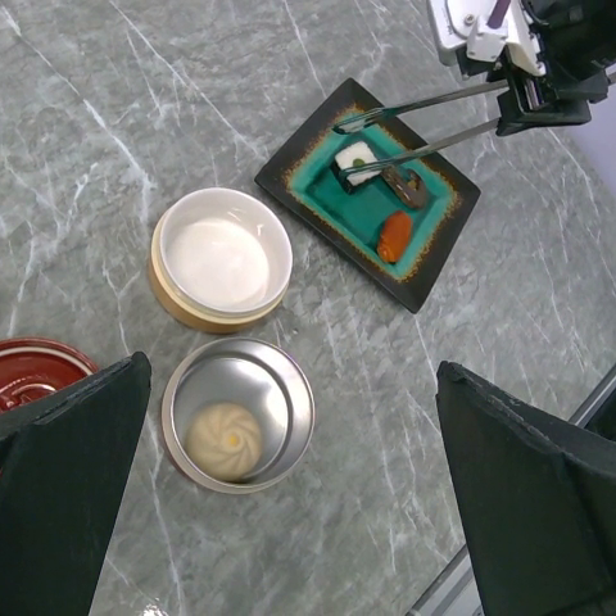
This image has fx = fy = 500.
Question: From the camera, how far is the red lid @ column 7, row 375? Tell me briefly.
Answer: About 13.9 in from the camera.

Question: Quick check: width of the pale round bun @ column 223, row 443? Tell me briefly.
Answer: Approximately 2.2 in.

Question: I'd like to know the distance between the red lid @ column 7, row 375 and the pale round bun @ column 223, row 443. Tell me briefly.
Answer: Best guess: 6.3 in.

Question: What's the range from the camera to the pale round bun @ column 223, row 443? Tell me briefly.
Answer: Maybe 14.3 in.

